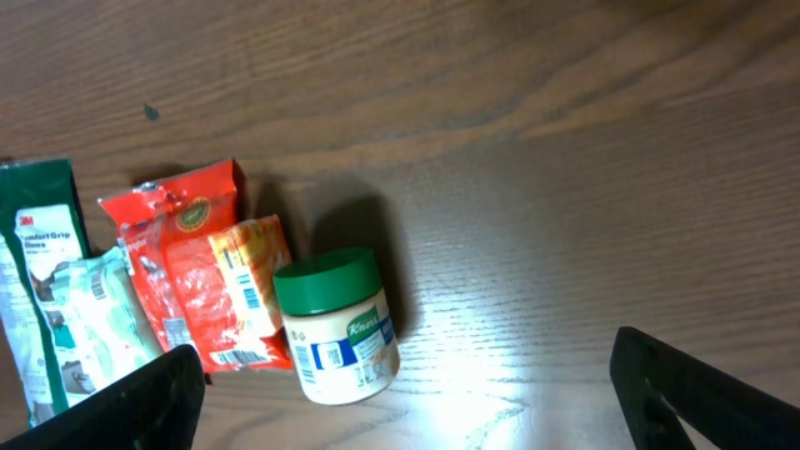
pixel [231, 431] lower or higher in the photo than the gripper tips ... lower
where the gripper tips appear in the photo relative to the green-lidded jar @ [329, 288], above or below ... below
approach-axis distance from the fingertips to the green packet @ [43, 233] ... 244 mm
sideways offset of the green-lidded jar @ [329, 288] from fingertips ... left: 39 mm
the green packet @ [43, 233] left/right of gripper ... left
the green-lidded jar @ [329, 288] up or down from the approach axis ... down
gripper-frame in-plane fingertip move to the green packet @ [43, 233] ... left: 313 mm and down: 84 mm
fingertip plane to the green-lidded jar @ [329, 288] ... 123 mm
